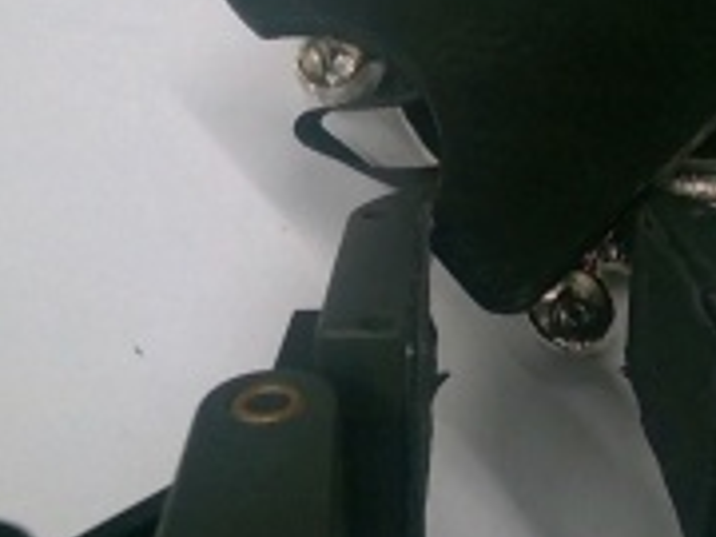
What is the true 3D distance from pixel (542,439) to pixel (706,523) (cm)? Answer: 4.6 cm
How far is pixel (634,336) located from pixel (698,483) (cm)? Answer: 2.0 cm
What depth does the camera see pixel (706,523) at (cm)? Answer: 7.3 cm
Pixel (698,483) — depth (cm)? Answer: 7.4 cm
